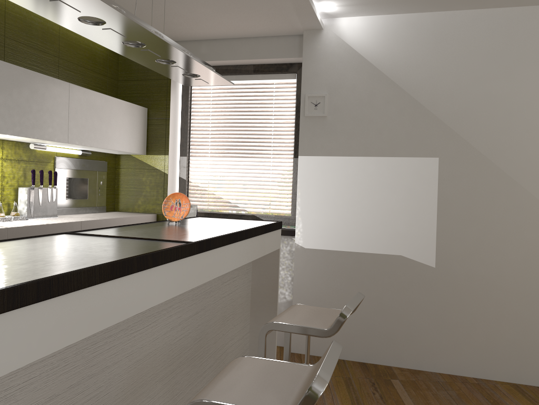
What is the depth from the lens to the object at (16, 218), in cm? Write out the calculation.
Opposite edges: (2, 218), (26, 217)
True span across the view ≈ 16.1 cm
Span in the image = √((26 − 2)² + (218 − 217)²) = 24 px
Focal length ≈ 470 px
Depth = focal length × true span / span in the image = 470 × 16.1 / 24 = 315.3 cm
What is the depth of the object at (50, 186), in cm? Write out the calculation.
Opposite edges: (50, 170), (49, 203)
True span across the view ≈ 23.8 cm
Span in the image = √((50 − 49)² + (203 − 170)²) = 33 px
Depth = focal length × true span / span in the image = 470 × 23.8 / 33 = 339.0 cm
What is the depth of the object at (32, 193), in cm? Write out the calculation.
Opposite edges: (33, 169), (30, 217)
True span across the view ≈ 33.7 cm
Span in the image = √((33 − 30)² + (217 − 169)²) = 48 px
Depth = focal length × true span / span in the image = 470 × 33.7 / 48 = 330.0 cm
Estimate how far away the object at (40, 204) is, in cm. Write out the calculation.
Opposite edges: (18, 202), (57, 202)
True span across the view ≈ 28.3 cm
Span in the image = 57 − 18 = 39 px
Depth = focal length × true span / span in the image = 470 × 28.3 / 39 = 341.1 cm
